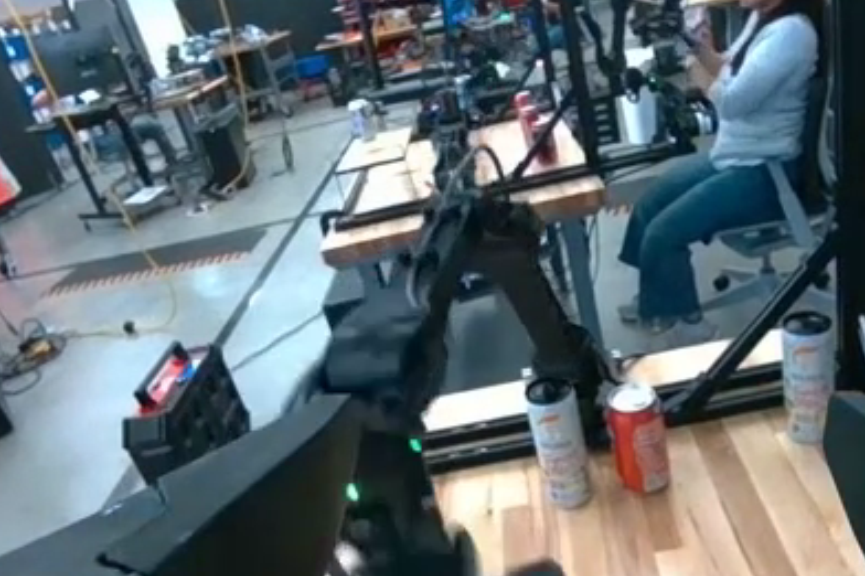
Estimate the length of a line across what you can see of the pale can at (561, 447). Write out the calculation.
True size ≈ 16.2 cm
Edge pixels: (544, 378), (576, 506)
Apparent size = √((576 − 544)² + (506 − 378)²) = 132 px
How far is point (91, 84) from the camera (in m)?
5.188
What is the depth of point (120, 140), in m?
5.776
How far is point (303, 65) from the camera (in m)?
5.611
